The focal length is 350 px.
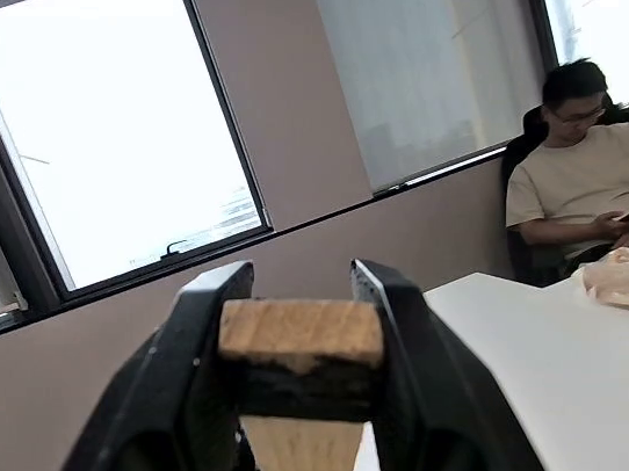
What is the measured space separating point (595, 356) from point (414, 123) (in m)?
1.314

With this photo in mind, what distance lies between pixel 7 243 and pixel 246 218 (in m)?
0.935

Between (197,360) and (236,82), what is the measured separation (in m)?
1.520

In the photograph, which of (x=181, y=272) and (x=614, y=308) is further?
(x=181, y=272)

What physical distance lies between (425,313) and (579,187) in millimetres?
1440

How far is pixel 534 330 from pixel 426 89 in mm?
1301

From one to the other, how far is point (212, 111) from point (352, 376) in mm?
1576

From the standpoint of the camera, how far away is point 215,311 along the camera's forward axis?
6.8cm

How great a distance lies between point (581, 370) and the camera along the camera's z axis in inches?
17.57

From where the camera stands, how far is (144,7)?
1419 mm

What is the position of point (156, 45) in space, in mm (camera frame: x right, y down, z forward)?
(-631, -755, 1437)

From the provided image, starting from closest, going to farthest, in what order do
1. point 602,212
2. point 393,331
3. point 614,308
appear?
point 393,331, point 614,308, point 602,212

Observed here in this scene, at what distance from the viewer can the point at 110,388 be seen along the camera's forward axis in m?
0.059

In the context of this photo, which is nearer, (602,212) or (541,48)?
(602,212)

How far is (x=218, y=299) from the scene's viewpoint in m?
0.071

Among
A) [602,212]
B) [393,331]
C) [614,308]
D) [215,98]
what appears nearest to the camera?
[393,331]

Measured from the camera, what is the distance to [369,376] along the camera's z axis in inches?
2.57

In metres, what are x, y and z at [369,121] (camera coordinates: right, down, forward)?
(0.242, -0.502, 1.573)

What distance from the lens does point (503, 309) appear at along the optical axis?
658 mm

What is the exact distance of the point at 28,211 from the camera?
1.403 meters

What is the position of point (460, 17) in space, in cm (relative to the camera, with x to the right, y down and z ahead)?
(62.9, -93.8, 156.8)

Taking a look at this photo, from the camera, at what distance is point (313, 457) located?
8.6cm
